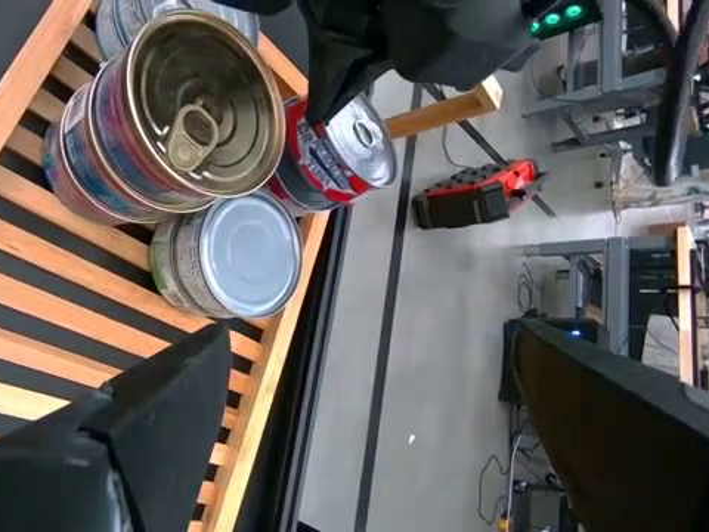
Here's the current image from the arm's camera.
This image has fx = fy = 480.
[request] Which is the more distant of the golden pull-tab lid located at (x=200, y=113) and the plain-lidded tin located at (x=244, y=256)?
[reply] The plain-lidded tin.
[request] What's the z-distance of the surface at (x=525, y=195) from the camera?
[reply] Roughly 1992 mm.
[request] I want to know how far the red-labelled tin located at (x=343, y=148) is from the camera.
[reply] Roughly 322 mm.
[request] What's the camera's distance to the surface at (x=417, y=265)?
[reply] Roughly 2113 mm.
